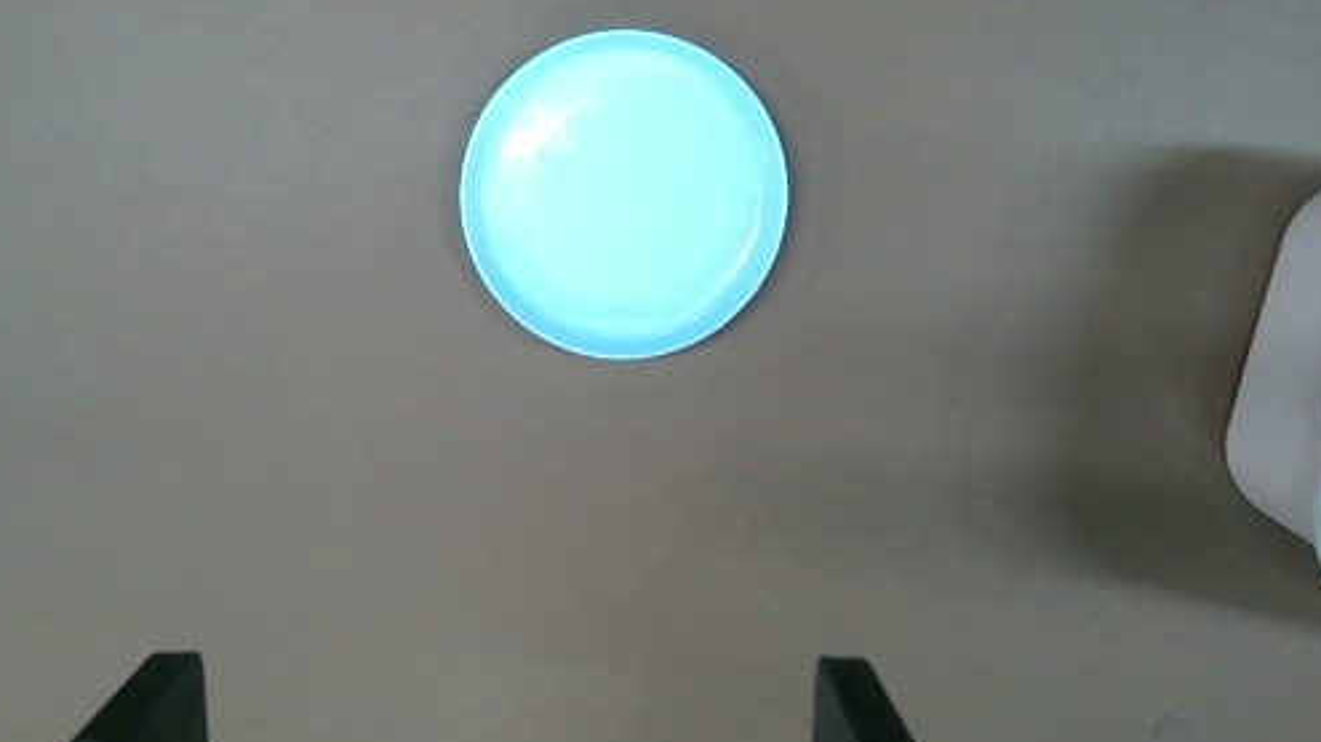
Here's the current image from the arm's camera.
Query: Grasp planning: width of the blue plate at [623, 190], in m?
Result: I'd say 0.184 meters.
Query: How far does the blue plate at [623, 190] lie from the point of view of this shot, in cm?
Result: Depth: 59.8 centimeters.
